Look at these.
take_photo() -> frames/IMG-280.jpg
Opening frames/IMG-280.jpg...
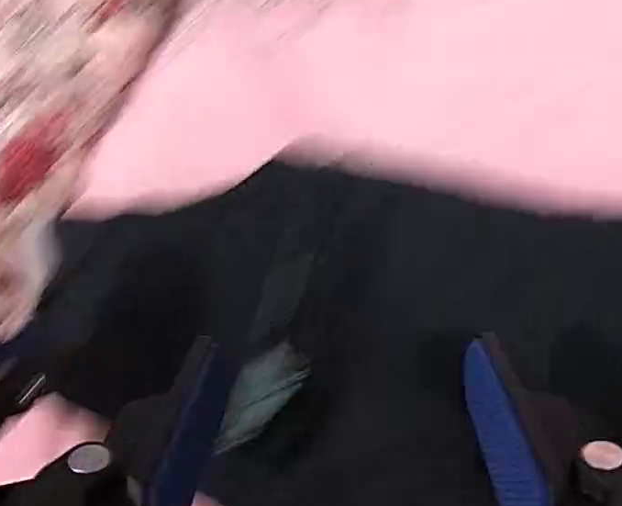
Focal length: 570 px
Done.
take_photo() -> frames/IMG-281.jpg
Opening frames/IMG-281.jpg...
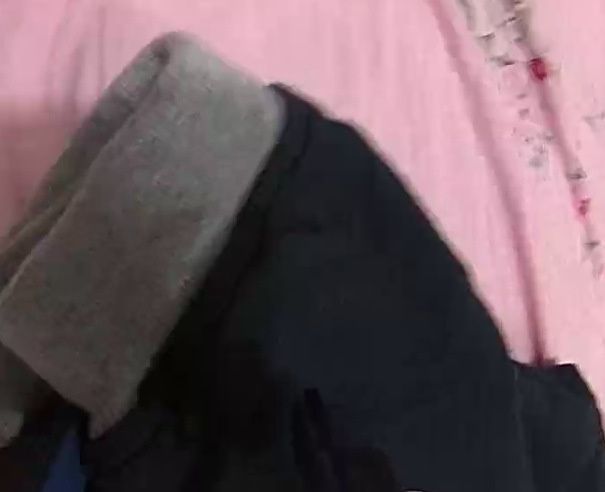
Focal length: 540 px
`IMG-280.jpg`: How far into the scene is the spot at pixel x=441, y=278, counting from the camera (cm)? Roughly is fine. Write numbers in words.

twenty-one centimetres

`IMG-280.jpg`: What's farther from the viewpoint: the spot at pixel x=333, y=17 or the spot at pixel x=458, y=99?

the spot at pixel x=333, y=17

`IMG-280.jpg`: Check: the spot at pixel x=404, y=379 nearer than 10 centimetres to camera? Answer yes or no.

no

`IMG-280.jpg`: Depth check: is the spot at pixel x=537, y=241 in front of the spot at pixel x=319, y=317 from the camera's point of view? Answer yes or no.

yes

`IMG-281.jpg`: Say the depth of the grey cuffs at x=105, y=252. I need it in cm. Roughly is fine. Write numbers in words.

twelve centimetres

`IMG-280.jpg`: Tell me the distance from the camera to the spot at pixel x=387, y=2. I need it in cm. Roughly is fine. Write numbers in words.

thirty-three centimetres

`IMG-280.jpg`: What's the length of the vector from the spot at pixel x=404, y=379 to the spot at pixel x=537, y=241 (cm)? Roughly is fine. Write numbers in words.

seven centimetres

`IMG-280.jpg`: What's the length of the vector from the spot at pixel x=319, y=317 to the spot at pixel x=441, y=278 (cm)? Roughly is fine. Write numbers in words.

six centimetres

